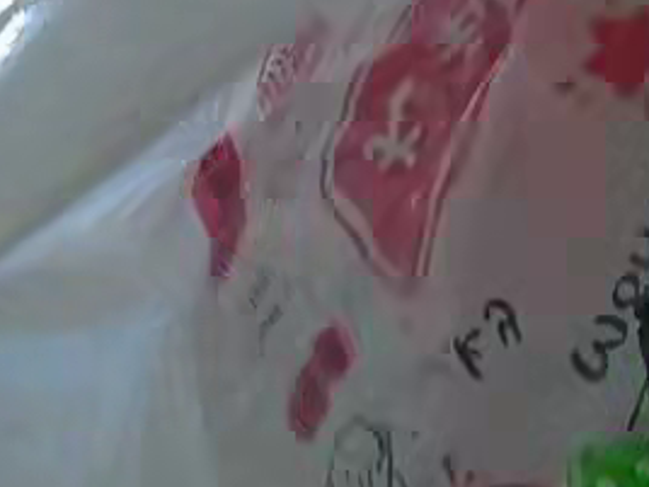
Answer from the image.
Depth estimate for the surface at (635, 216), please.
Somewhere near 18.1 centimetres.
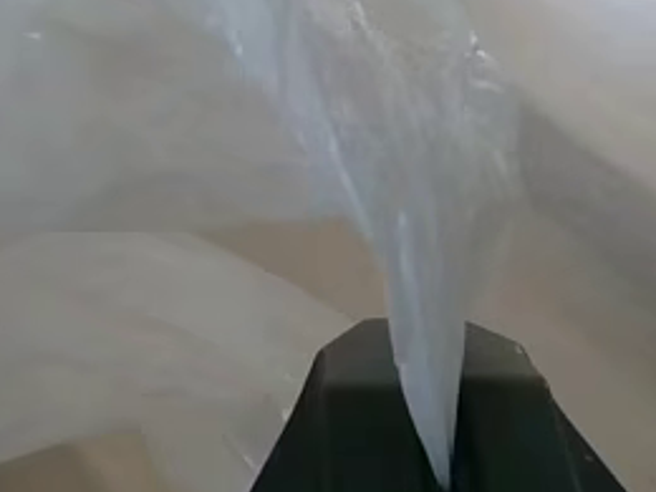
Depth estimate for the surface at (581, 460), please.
Somewhere near 7.0 centimetres.
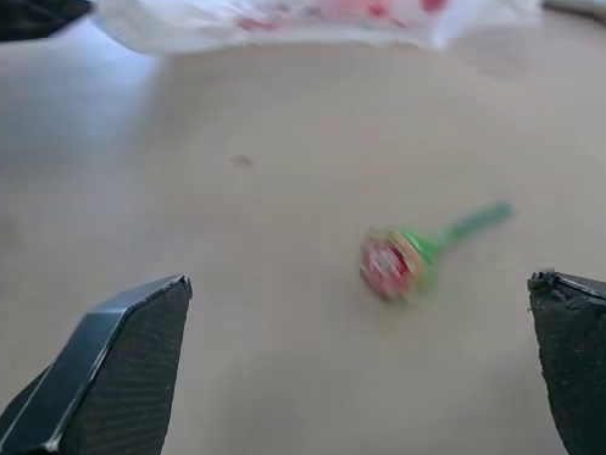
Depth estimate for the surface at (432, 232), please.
Somewhere near 18.4 centimetres.
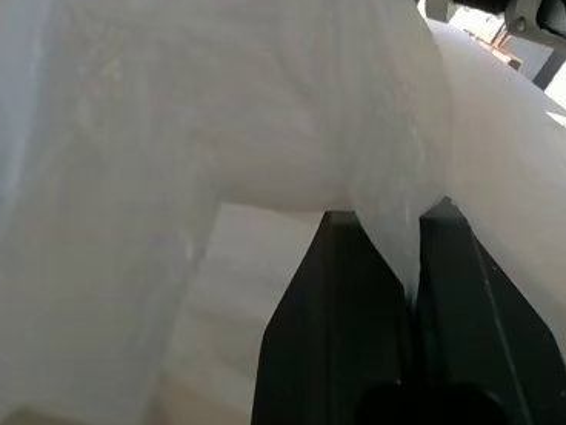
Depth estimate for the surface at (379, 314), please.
Somewhere near 6.5 centimetres.
